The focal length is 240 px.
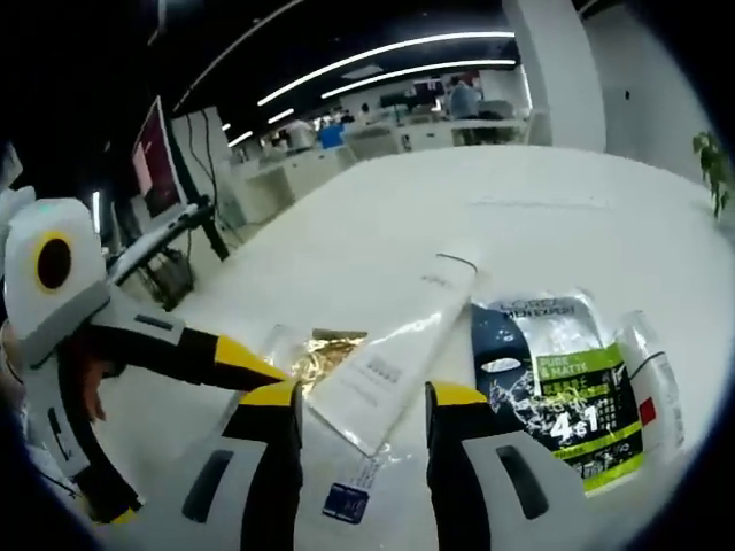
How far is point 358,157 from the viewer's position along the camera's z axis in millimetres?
1806

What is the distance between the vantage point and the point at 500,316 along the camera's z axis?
0.16 m

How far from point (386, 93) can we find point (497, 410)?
5158 mm

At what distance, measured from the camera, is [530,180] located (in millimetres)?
363

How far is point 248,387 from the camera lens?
0.12m

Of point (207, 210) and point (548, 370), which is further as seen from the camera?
point (207, 210)

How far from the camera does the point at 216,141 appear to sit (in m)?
3.19

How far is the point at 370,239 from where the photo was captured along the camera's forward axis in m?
0.33

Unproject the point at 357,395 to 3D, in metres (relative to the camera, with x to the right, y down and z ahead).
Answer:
(-0.003, 0.072, 0.137)

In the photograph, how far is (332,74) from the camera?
3.59 m

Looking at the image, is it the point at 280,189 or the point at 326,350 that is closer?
the point at 326,350

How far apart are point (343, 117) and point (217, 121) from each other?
2.47m

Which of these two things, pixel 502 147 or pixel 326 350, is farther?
pixel 502 147

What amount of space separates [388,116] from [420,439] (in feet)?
16.74

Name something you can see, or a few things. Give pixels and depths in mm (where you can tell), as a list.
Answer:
- long white plastic squeeze tube (396, 356): 147 mm
- small blue label (346, 501)
- white round table (550, 218): 246 mm

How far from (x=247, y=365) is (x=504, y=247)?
256mm

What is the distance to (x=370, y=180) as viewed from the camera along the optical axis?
1.984ft

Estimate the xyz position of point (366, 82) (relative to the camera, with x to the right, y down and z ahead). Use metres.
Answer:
(0.077, -3.843, 3.687)
